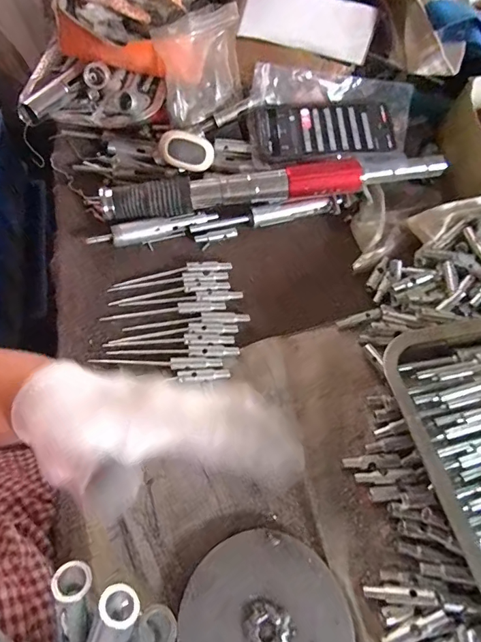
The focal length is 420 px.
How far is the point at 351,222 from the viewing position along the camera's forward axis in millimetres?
519

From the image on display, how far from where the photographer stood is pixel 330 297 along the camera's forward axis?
481 millimetres

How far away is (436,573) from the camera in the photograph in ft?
1.193

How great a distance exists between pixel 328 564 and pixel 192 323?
23.6 centimetres

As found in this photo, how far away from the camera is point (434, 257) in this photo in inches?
19.07

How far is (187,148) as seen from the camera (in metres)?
0.470

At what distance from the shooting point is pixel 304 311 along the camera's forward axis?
472mm

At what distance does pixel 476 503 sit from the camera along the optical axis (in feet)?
1.157

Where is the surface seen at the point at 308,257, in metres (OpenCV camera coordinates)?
(0.078, -0.077, 0.501)

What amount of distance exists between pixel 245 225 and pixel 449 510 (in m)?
0.335

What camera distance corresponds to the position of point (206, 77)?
518 millimetres

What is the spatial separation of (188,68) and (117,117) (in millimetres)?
105

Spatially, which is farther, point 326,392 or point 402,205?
point 402,205

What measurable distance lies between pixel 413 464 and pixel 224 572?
188mm

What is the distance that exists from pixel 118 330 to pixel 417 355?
0.292 metres

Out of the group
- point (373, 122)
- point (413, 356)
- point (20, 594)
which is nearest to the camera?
point (20, 594)

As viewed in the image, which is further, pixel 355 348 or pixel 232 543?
pixel 355 348

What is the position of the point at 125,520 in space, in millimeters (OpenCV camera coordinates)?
(-96, 161, 353)

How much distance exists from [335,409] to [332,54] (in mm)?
437

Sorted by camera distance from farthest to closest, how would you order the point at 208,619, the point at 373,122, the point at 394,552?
the point at 373,122 → the point at 394,552 → the point at 208,619

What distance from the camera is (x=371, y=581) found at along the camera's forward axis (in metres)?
0.364

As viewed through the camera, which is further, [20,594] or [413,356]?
[413,356]

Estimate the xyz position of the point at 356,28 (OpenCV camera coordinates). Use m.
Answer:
(0.144, -0.366, 0.508)
